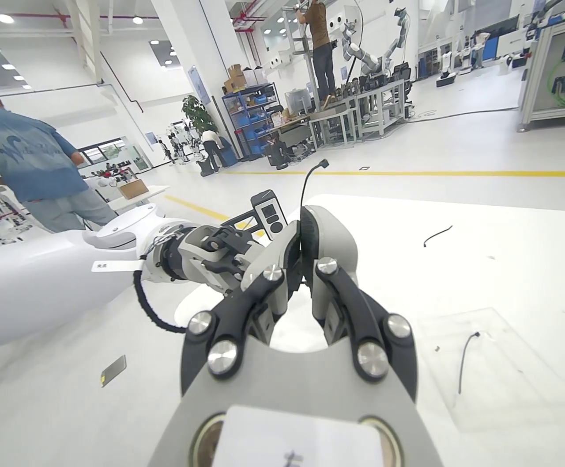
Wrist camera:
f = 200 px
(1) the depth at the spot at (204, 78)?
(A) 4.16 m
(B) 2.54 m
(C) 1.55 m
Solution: A
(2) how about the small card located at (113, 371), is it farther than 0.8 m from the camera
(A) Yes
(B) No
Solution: A
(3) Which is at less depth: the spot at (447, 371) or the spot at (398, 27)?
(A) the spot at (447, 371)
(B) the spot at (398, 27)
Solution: A
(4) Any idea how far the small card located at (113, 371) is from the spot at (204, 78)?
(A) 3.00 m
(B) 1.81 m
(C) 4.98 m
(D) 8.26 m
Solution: C
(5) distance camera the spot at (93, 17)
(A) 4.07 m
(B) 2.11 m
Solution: A
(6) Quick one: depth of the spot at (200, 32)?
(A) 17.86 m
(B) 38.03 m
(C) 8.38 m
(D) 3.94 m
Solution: D
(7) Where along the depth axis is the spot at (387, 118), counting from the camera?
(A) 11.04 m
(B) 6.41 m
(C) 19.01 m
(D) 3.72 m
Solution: D
